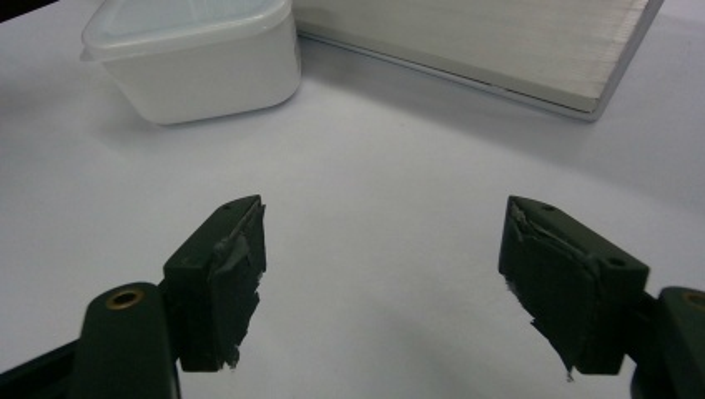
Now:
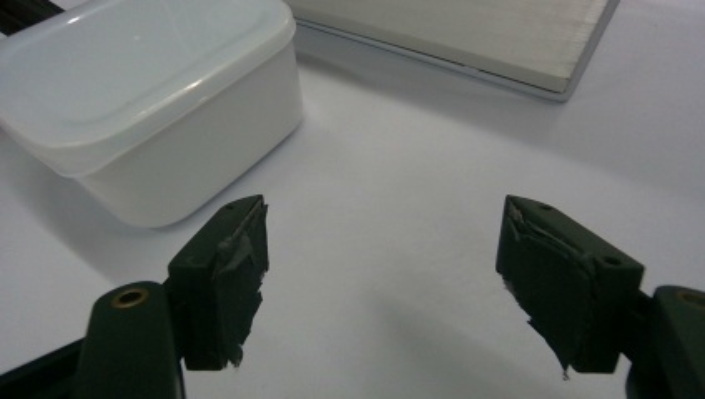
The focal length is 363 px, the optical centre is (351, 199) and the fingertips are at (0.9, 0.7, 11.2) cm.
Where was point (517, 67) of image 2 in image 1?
[546, 87]
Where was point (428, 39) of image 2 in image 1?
[453, 58]
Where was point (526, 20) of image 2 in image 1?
[554, 40]
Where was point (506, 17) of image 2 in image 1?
[533, 37]
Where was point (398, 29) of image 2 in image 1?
[422, 48]
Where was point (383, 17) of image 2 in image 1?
[406, 36]
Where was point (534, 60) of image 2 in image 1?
[563, 80]
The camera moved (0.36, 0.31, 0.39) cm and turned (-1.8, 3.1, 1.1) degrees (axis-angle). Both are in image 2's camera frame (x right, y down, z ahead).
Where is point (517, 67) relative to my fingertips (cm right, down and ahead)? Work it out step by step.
Match in image 1: (546, 87)
Lens distortion: small
Without the rotation = (546, 87) rotated by (1.8, -3.1, -1.1) degrees = (521, 74)
Parallax in y = 74 - 67 = 7 px, too small to triangulate
Estimated depth: about 21.2 cm
Right of the camera = (x - centre x) * depth / focal length = (517 - 351) * 21.2 / 363 = 9.7 cm
Down from the camera = (y - centre y) * depth / focal length = (67 - 199) * 21.2 / 363 = -7.7 cm
From the fingertips = (right, down, depth) - fingertips = (9.7, -7.7, 21.2) - (0.9, 0.7, 11.2) = (8.8, -8.4, 10.0) cm
Between the fingers? no
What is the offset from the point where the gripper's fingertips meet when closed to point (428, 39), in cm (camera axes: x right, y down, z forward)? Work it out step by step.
Match in image 1: (453, 58)
Lens distortion: small
Without the rotation = (453, 58) rotated by (1.8, -3.1, -1.1) degrees = (430, 45)
Parallax in y = 45 - 39 = 6 px, too small to triangulate
Estimated depth: about 23.5 cm
Right of the camera = (x - centre x) * depth / focal length = (428 - 351) * 23.5 / 363 = 5.0 cm
Down from the camera = (y - centre y) * depth / focal length = (39 - 199) * 23.5 / 363 = -10.4 cm
From the fingertips = (right, down, depth) - fingertips = (5.0, -10.4, 23.5) - (0.9, 0.7, 11.2) = (4.1, -11.1, 12.3) cm
Between the fingers? no
